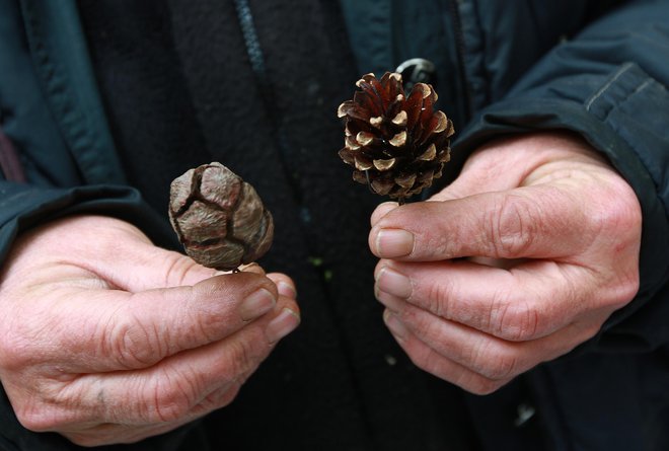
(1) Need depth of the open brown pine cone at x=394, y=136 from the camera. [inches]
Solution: Approximately 11.8 in
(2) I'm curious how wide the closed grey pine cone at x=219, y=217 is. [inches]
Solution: Approximately 1.2 in
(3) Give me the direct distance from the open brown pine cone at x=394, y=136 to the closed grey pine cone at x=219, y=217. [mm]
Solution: Approximately 67 mm
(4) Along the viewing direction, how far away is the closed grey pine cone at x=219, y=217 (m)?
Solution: Approximately 0.288 m
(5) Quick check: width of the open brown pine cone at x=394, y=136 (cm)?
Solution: Approximately 4.0 cm
